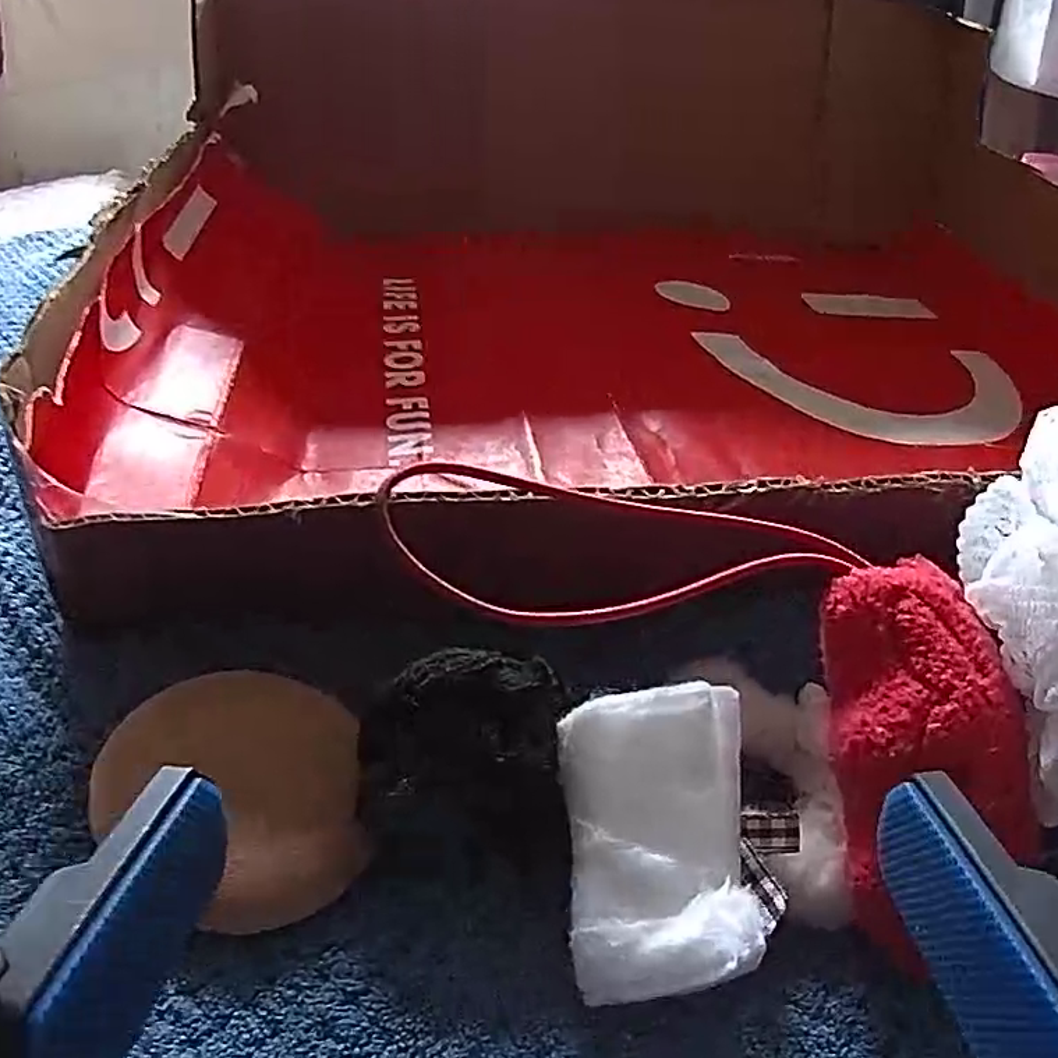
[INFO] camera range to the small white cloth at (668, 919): 4.5 inches
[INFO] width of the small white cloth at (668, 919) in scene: 1.0 inches
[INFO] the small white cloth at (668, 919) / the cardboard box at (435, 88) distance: 13.6 inches
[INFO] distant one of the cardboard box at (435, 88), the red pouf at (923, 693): the cardboard box
